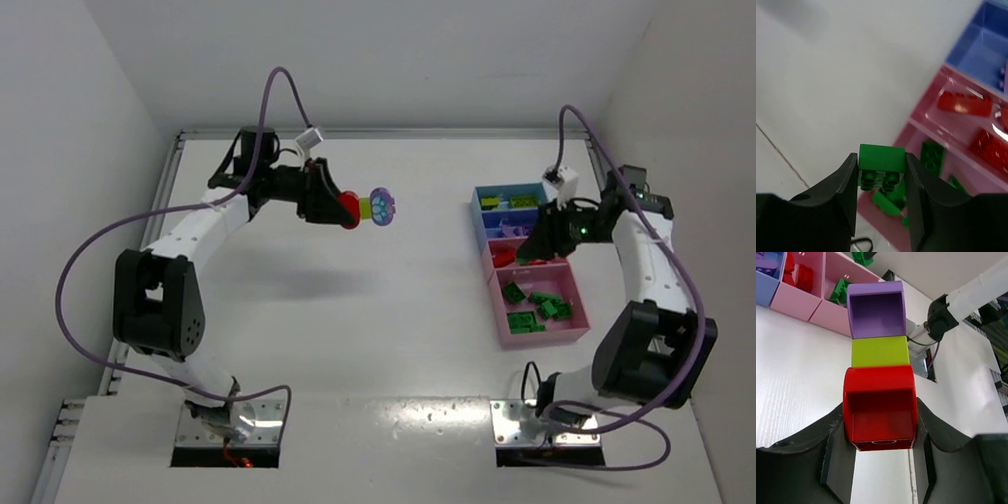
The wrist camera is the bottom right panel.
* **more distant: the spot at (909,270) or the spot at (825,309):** The spot at (909,270)
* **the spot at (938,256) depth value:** 29.4 inches
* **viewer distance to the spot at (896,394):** 4.5 inches
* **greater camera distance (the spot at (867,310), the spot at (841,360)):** The spot at (841,360)
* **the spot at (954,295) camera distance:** 20.2 inches
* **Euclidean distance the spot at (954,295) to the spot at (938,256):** 12.6 inches
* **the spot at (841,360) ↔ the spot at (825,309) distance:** 4.2 inches
